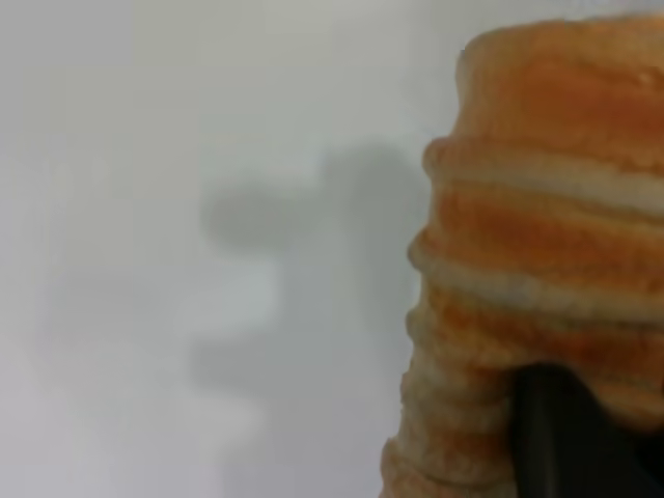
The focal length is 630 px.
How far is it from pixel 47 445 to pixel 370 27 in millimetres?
262

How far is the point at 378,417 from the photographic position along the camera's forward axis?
1.026ft

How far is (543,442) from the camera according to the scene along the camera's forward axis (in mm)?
96

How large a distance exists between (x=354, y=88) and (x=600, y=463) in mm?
257

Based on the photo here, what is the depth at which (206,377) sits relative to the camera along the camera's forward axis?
1.044 feet

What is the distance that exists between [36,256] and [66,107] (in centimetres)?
7.4

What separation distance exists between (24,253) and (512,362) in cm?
27.1

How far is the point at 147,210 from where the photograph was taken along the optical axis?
1.037ft

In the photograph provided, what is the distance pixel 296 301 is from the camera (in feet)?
1.045

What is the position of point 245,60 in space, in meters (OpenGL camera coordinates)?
(-0.046, 0.097, -0.315)

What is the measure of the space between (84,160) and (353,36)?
0.145 meters

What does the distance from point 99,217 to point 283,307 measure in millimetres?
101

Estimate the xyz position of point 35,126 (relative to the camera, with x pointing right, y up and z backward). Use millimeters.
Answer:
(-147, 63, -311)

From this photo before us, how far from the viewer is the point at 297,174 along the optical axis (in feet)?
1.048

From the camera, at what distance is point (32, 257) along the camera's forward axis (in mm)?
314

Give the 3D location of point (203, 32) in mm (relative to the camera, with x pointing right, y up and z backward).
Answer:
(-66, 109, -312)

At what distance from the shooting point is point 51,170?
0.313m

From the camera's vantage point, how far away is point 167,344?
12.54 inches
